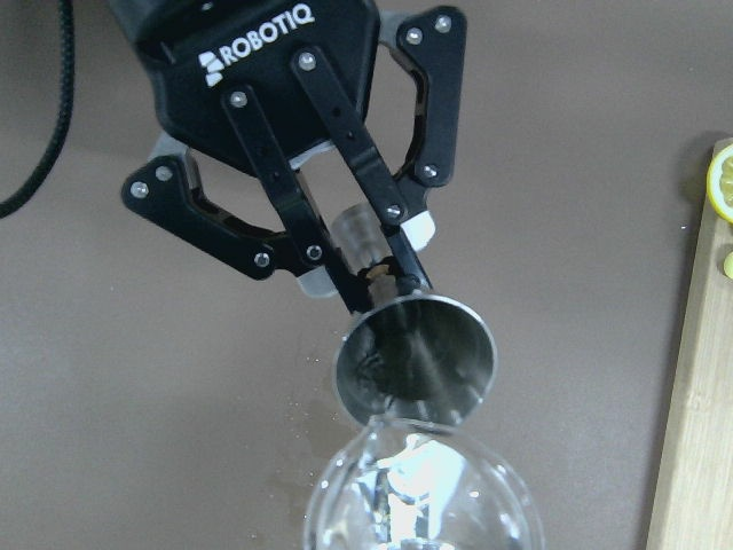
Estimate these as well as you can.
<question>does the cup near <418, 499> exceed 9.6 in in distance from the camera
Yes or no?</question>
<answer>no</answer>
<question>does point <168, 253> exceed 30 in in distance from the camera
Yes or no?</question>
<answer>no</answer>
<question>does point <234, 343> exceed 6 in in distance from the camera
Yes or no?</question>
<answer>yes</answer>
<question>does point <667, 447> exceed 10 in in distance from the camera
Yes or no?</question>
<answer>yes</answer>
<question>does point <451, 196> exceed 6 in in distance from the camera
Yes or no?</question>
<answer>yes</answer>
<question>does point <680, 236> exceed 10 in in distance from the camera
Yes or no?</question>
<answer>yes</answer>
